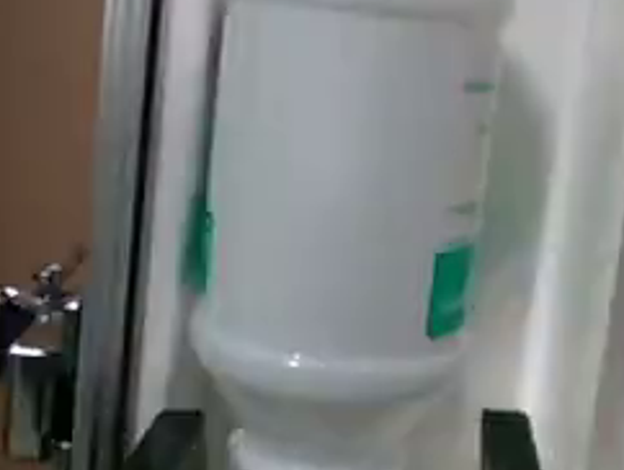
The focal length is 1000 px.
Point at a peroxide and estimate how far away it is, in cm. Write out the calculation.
Pixel: (339, 213)
Edge pixels: (196, 262), (472, 294)
Size in the image = sqrt((472 - 196)**2 + (294 - 262)**2) = 278 px
Physical size ~ 4.3 cm
Distance = focal length * physical size / size in the image = 1000 * 4.3 / 278 = 15.5 cm
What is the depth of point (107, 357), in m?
0.15
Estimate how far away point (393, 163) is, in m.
0.14
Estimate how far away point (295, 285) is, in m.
0.14
